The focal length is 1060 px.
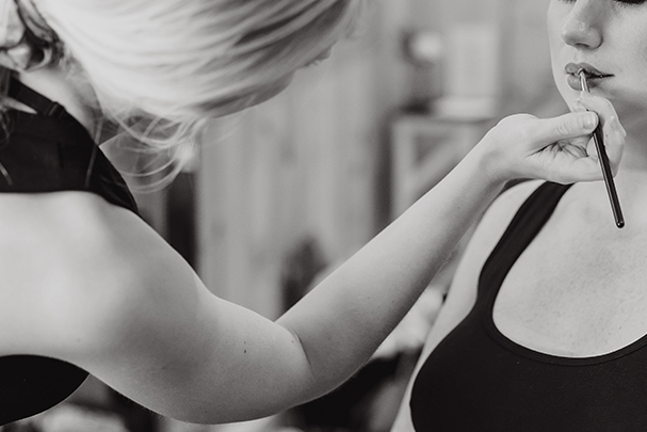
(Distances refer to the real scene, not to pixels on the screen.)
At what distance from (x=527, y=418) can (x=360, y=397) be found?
1.83 metres

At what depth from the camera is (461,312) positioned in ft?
4.56

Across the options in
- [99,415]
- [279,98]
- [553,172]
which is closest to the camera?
[553,172]

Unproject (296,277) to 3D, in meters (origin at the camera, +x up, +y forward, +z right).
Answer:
(-0.20, 3.42, -0.08)

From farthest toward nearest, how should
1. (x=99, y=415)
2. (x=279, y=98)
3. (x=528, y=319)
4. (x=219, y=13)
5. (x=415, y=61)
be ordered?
1. (x=415, y=61)
2. (x=279, y=98)
3. (x=99, y=415)
4. (x=528, y=319)
5. (x=219, y=13)

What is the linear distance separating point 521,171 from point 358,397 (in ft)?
6.45

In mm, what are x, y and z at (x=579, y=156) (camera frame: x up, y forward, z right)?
(64, 1125, 274)

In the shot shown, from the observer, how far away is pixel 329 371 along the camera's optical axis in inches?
40.9

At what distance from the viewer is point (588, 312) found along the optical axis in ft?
4.03

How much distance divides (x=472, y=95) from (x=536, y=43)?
41 cm

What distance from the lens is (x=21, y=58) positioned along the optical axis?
2.63ft

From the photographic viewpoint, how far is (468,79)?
4.09 m

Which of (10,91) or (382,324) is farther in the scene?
(382,324)

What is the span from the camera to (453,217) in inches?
42.8

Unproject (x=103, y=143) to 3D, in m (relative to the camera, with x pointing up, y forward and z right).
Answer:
(0.06, 0.89, -0.18)

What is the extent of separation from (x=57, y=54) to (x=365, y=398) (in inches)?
89.1

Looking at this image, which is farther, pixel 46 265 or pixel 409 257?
pixel 409 257

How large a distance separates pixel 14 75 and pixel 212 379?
29 centimetres

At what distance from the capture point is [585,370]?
45.3 inches

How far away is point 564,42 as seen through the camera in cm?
123

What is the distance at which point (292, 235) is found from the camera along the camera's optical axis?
347 cm

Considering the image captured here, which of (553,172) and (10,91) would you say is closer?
(10,91)

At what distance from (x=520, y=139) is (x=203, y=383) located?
1.38ft
